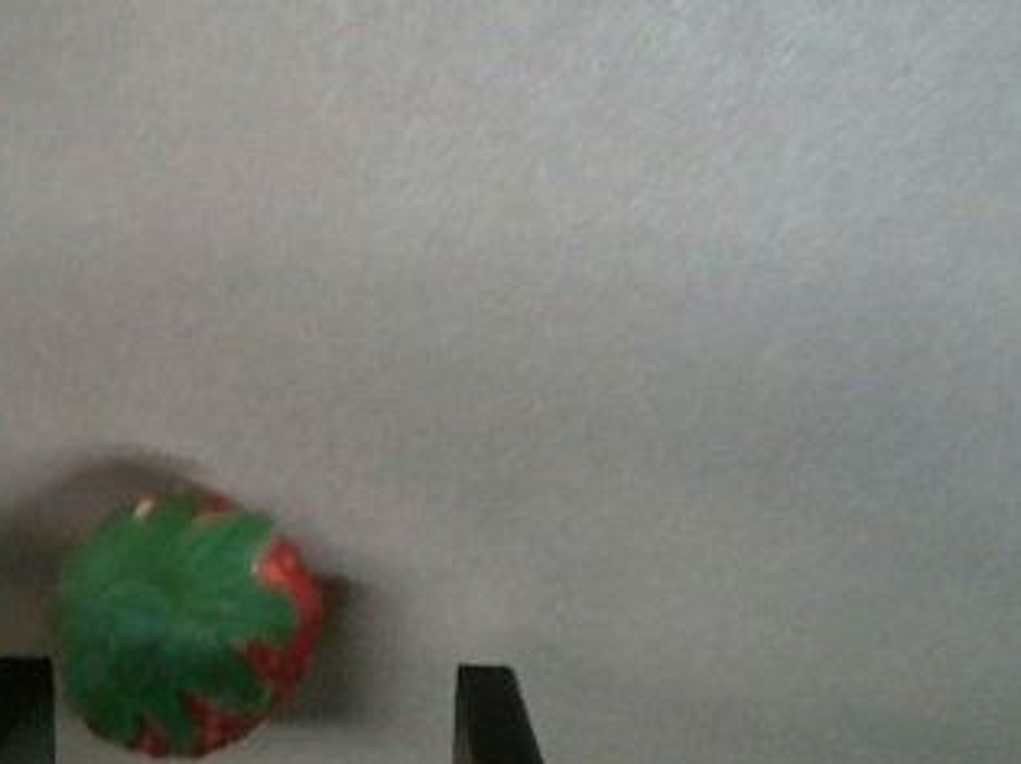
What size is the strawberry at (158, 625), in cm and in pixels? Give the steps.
Physical size ≈ 2.9 cm
Endpoints: (56, 625), (317, 625)
Size in pixels = 317 - 56 = 261 px
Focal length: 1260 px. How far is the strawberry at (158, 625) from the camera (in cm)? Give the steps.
Depth = focal length · physical size / size in pixels = 1260 · 2.9 / 261 = 14.0 cm
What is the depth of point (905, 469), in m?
0.172
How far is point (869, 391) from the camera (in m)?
0.168
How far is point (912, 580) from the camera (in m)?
0.176
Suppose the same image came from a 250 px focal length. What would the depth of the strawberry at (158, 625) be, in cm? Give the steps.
Depth = focal length · physical size / size in pixels = 250 · 2.9 / 261 = 2.8 cm
